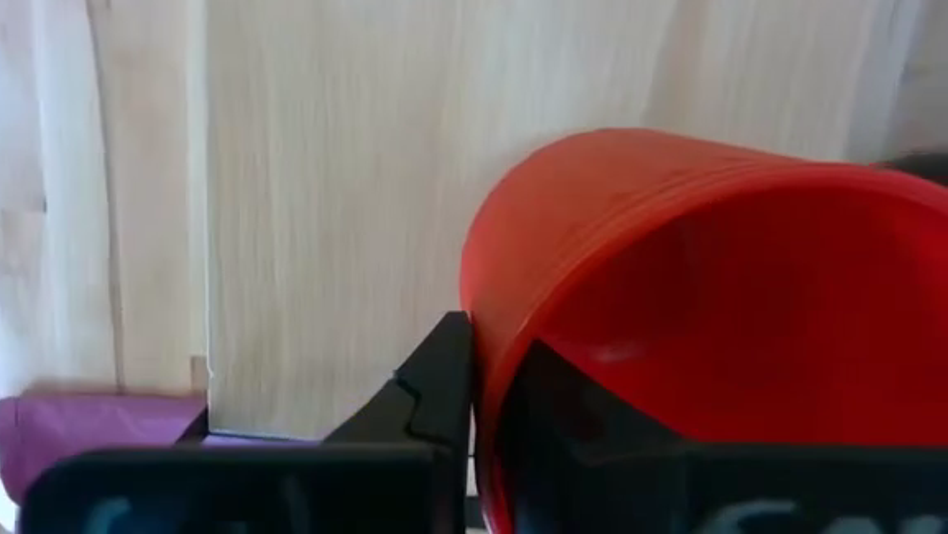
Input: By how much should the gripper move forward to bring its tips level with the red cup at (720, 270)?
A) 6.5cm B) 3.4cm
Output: B
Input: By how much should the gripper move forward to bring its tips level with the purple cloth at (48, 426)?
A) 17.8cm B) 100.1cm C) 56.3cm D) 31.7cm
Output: A
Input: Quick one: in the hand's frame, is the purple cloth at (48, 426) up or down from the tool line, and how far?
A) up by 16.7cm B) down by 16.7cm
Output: B
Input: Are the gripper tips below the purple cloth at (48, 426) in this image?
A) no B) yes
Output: A
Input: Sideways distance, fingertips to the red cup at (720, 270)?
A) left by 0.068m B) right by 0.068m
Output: B
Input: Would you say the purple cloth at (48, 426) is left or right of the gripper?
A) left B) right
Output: A
